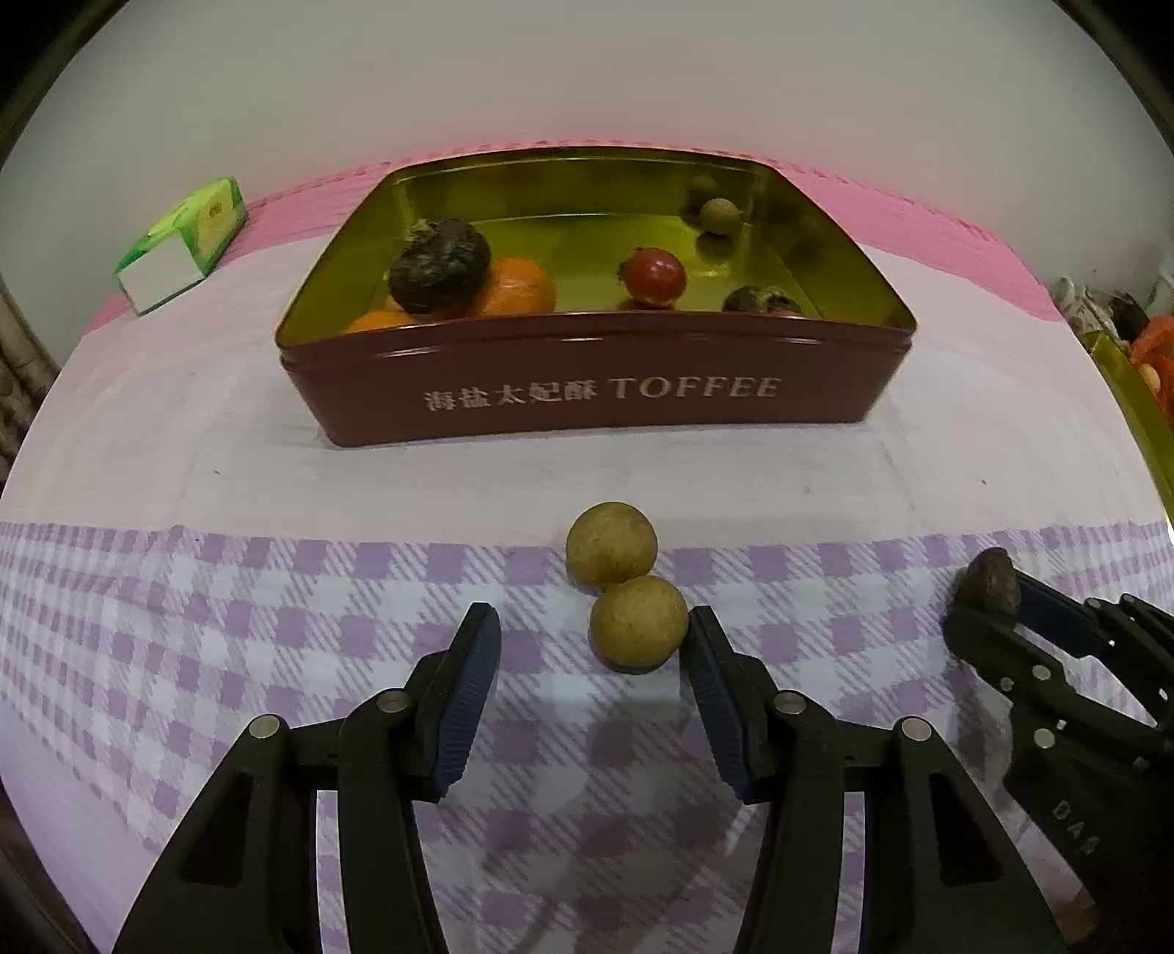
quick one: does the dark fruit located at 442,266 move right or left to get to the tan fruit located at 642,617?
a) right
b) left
a)
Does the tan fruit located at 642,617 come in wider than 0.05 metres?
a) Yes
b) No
b)
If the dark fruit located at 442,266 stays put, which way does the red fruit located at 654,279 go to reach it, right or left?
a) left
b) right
a)
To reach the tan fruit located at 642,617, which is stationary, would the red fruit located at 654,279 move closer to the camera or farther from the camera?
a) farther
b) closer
b)
